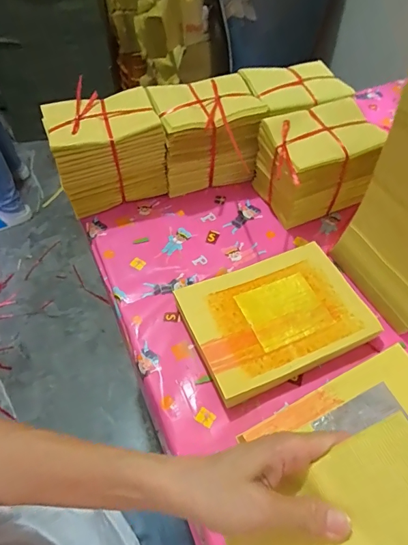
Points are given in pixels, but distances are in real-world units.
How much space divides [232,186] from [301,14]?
2.865 ft

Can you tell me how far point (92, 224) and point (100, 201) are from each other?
40mm

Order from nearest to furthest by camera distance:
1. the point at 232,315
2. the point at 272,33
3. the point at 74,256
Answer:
the point at 232,315 → the point at 272,33 → the point at 74,256

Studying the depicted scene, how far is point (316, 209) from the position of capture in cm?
63.1

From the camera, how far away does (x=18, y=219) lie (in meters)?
1.60

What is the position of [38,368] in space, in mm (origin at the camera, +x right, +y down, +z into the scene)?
(-535, 310, 1274)

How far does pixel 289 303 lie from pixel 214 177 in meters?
0.27

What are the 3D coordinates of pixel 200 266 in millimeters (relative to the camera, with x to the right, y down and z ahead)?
(-6, -9, 597)

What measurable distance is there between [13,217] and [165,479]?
1.57m

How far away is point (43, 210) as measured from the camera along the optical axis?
162.6 cm

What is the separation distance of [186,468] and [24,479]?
12.9 cm

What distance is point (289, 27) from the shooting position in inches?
49.04

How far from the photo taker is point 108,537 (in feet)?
1.65

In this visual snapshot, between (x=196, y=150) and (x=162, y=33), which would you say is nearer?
(x=196, y=150)

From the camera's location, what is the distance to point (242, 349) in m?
0.48

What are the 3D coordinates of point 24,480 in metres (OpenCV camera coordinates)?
(-0.134, 0.155, 0.294)

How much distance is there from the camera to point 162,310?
544 millimetres

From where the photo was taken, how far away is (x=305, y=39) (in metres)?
1.31

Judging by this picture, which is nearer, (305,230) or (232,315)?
(232,315)

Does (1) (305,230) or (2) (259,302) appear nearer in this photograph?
(2) (259,302)

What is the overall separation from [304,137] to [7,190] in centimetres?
128.7

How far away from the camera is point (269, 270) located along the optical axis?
55.9 cm

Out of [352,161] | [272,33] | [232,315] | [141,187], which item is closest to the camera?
[232,315]
